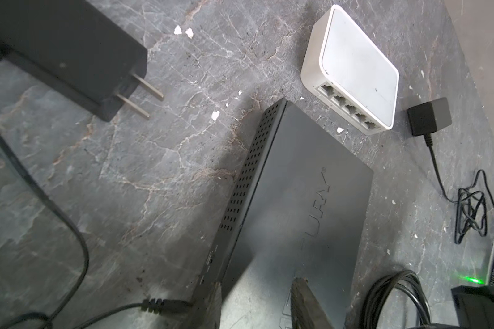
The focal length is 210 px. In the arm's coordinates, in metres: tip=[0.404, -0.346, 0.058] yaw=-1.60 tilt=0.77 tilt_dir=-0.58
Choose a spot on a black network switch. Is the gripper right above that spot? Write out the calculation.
Black network switch: pixel (297, 208)
Spot straight below the gripper: (239, 284)
Offset right in the image ≈ 0.039 m
Offset up in the image ≈ 0.037 m
Image right, in the arm's axes = (cos(yaw), sin(yaw)) = (cos(-1.60), sin(-1.60)) = (-0.029, -1.000)
Image up, in the arm's axes = (-sin(yaw), cos(yaw)) = (1.000, -0.029)
Move = offset right · image right + offset up · image up = 0.039 · (-0.029, -1.000) + 0.037 · (1.000, -0.029) = (0.036, -0.040) m
New position = tip + move = (0.404, -0.346) + (0.036, -0.040) = (0.440, -0.386) m
Distance to move = √(0.036² + (-0.040)²) = 0.054 m
Lined up (within 0.02 m)? 0.054 ≥ 0.02, so no
